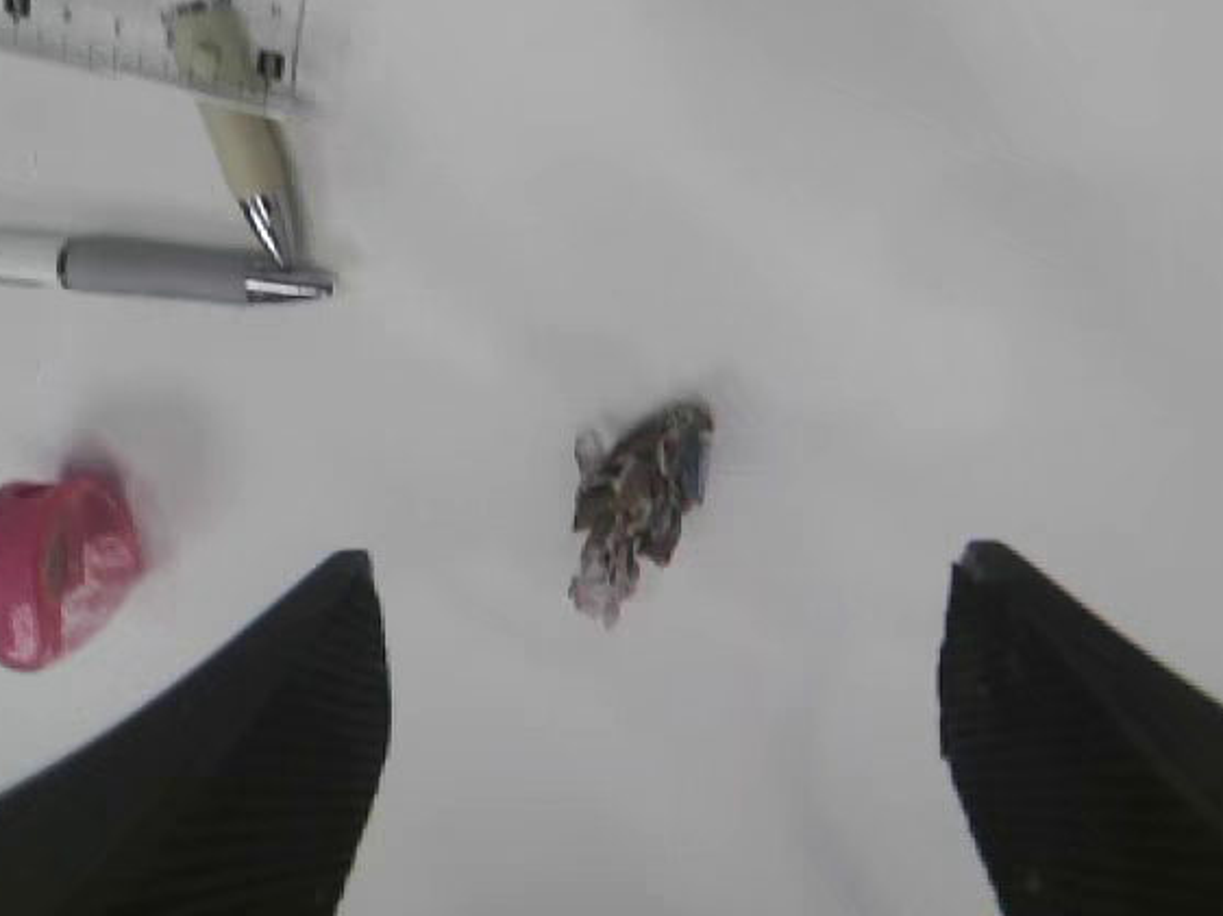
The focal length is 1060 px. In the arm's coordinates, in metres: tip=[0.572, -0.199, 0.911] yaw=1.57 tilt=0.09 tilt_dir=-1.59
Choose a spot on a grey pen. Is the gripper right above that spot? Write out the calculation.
Grey pen: at (14, 257)
Spot straight below the gripper: (696, 239)
Gap right in the image ≈ -0.147 m
Gap up in the image ≈ -0.005 m
Image right, in the arm's axes = (cos(yaw), sin(yaw)) = (cos(1.57), sin(1.57)) = (0.001, 1.000)
Image up, in the arm's axes = (-sin(yaw), cos(yaw)) = (-1.000, 0.001)
Move = gap right × image right + gap up × image up = -0.147 × (0.001, 1.000) + (-0.005) × (-1.000, 0.001) = (0.005, -0.147) m
New position = tip + move = (0.572, -0.199) + (0.005, -0.147) = (0.577, -0.346) m
Distance to move = √(0.005² + (-0.147)²) = 0.147 m
Lined up (within 0.02 m)? 0.147 ≥ 0.02, so no
